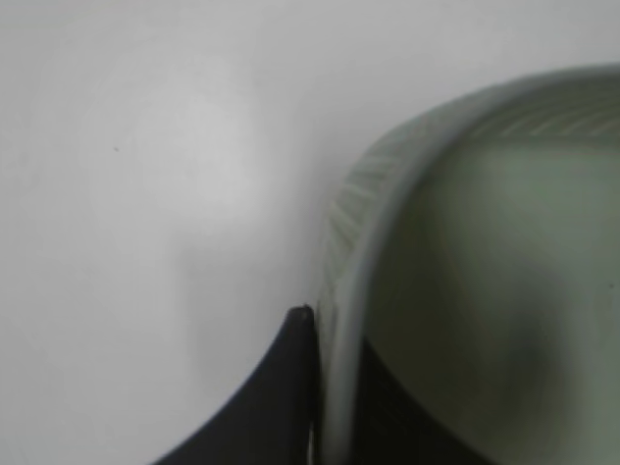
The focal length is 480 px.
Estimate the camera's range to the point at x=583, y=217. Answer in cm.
18.3 cm.
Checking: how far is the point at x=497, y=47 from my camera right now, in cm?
18.8 cm.
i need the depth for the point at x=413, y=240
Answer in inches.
6.9 in.
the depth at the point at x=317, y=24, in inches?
7.2 in.
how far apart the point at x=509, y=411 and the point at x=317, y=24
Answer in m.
0.165 m.
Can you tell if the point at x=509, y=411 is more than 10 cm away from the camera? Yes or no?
Yes.
